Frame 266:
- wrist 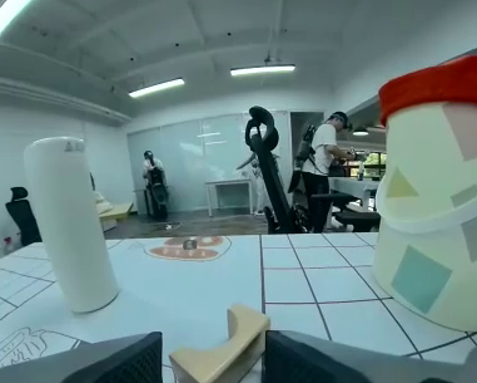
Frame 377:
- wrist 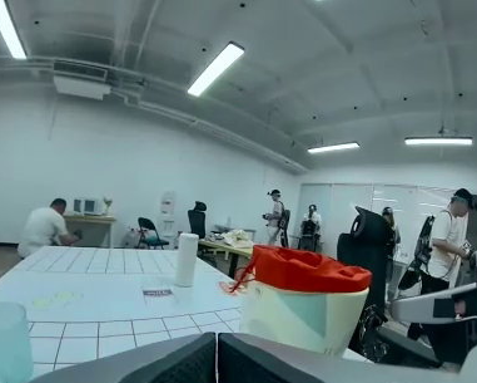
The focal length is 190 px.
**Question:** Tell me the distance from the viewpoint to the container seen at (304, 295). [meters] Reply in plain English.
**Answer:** From where the picture was taken, the container seen at (304, 295) is about 0.19 metres away.

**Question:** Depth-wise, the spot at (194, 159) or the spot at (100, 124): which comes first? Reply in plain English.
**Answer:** When the spot at (194, 159) and the spot at (100, 124) are compared by distance to the camera, the closer is the spot at (100, 124).

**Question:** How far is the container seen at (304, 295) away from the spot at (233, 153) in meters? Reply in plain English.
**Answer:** The distance from the container seen at (304, 295) to the spot at (233, 153) is 4.80 metres.

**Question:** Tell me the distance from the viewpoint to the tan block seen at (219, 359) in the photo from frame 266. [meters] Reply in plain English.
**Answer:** Along the camera's viewing axis, the tan block seen at (219, 359) in the photo from frame 266 is 0.07 metres out.

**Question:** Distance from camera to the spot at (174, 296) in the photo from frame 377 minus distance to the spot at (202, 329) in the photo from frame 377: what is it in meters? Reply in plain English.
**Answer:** Depth-wise, the spot at (174, 296) in the photo from frame 377 exceeds the spot at (202, 329) in the photo from frame 377 by 0.13 metres.

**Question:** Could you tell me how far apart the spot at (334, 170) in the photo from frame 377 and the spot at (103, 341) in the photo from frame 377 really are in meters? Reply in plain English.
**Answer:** From the spot at (334, 170) in the photo from frame 377 to the spot at (103, 341) in the photo from frame 377 it is 5.96 metres.

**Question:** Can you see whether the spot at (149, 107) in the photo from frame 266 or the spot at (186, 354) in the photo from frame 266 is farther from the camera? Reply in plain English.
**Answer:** Ranking the spot at (149, 107) in the photo from frame 266 and the spot at (186, 354) in the photo from frame 266 by depth, the farther comes out as the spot at (149, 107) in the photo from frame 266.

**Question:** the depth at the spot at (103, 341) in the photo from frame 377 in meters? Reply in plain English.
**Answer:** Along the camera's viewing axis, the spot at (103, 341) in the photo from frame 377 is 0.21 metres out.

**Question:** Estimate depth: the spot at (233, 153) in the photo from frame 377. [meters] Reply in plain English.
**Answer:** The z-distance from the camera to the spot at (233, 153) in the photo from frame 377 is 4.87 metres.

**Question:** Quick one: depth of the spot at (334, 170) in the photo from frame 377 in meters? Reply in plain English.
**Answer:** From where the picture was taken, the spot at (334, 170) in the photo from frame 377 is about 5.30 metres away.

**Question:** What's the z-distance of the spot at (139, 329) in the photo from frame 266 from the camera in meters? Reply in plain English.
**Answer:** Looking through the camera, the spot at (139, 329) in the photo from frame 266 is about 0.12 metres away.

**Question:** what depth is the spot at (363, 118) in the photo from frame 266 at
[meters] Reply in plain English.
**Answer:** The camera's distance to the spot at (363, 118) in the photo from frame 266 comes out to 3.85 metres.

